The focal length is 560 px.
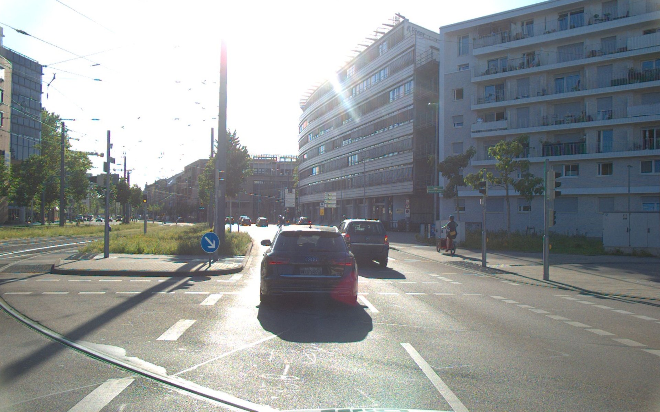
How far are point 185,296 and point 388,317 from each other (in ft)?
15.0

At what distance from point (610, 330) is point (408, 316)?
304 cm

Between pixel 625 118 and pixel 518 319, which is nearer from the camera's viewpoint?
pixel 518 319

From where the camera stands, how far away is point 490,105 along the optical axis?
56245 millimetres

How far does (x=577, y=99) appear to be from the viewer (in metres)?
50.7

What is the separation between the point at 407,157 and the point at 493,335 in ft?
194

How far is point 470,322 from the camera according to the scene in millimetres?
8890

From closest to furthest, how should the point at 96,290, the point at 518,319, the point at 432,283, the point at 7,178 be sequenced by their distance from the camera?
the point at 518,319
the point at 96,290
the point at 432,283
the point at 7,178

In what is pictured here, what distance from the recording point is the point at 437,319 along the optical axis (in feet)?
29.5

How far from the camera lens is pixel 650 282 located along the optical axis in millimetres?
16416

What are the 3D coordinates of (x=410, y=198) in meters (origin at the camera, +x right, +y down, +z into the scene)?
(8.76, -0.48, 64.88)

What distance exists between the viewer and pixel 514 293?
1376 cm

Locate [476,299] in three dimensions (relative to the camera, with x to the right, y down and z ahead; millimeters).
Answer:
(3060, 2005, 12050)

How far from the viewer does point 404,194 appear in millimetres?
66427

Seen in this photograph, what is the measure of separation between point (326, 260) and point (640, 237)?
20.0 metres

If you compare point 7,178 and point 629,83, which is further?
point 7,178

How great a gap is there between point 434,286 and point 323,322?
6827 mm

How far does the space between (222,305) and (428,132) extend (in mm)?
55148

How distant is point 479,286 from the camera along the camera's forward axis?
1517 cm

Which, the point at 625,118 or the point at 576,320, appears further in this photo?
the point at 625,118

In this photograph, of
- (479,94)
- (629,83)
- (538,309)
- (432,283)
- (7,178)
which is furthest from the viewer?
(7,178)

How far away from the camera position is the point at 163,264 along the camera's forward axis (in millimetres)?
19170

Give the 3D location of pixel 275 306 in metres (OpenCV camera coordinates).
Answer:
(-1.10, 1.82, 10.14)
